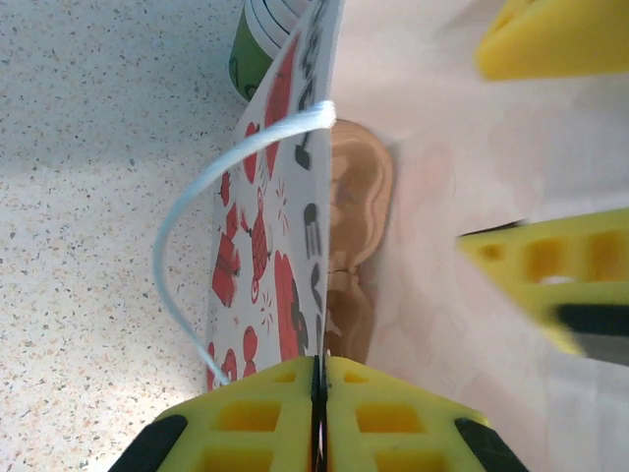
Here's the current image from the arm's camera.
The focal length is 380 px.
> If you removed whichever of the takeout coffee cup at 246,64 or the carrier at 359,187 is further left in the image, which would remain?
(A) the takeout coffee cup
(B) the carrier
B
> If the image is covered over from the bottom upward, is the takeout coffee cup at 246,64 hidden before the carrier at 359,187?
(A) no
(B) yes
A
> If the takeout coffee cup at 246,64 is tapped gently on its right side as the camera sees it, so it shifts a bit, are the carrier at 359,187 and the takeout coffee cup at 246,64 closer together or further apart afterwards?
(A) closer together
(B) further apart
B
